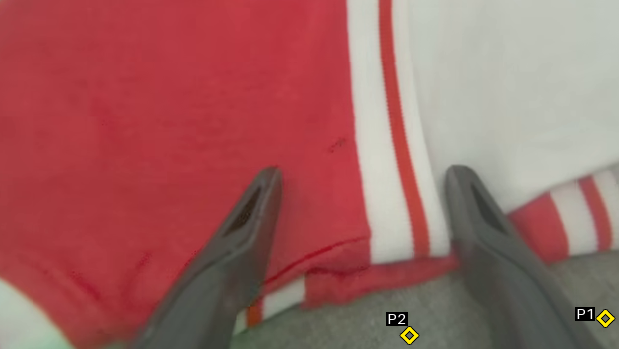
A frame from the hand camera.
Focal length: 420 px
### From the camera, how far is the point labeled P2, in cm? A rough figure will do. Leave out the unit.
9

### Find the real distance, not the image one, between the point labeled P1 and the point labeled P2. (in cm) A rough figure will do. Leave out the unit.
4

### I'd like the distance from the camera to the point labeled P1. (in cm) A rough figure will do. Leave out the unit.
8

